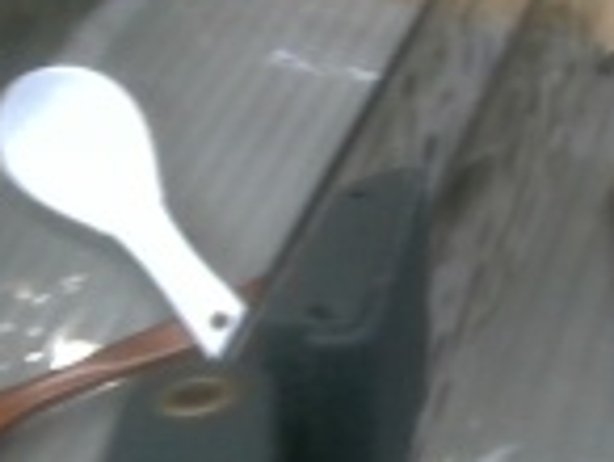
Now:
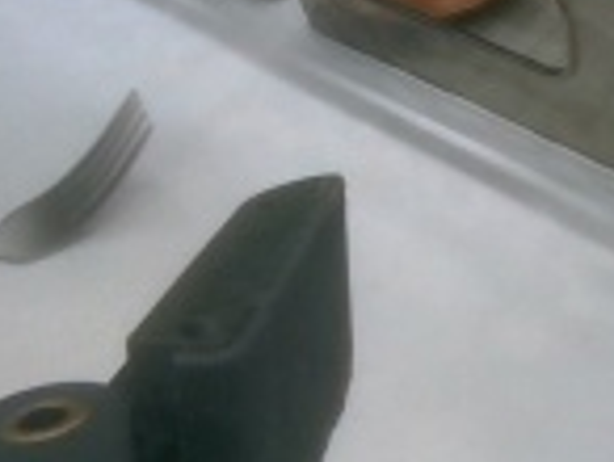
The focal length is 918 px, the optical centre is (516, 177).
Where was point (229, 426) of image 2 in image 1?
on the gripper
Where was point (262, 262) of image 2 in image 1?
on the gripper
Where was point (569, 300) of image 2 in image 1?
out of view
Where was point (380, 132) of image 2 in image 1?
out of view
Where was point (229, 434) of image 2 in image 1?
on the gripper
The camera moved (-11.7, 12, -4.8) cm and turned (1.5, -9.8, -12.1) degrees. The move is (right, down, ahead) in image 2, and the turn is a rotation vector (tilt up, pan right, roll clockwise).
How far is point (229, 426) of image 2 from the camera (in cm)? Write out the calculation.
In image 1: it moves with the camera, so can't triangulate
Depth ≈ 6.7 cm
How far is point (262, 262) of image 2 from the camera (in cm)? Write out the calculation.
In image 1: it moves with the camera, so can't triangulate
Depth ≈ 8.0 cm
